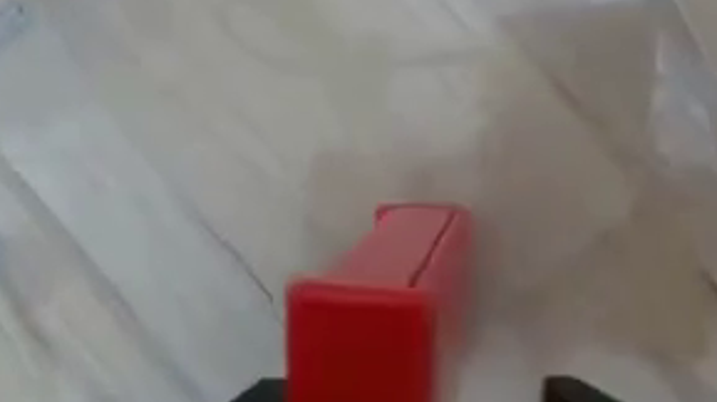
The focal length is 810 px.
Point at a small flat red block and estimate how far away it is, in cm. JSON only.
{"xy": [370, 378], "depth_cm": 9.2}
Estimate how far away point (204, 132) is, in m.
0.161
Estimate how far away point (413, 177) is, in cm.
15.2
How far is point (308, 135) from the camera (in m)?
0.156
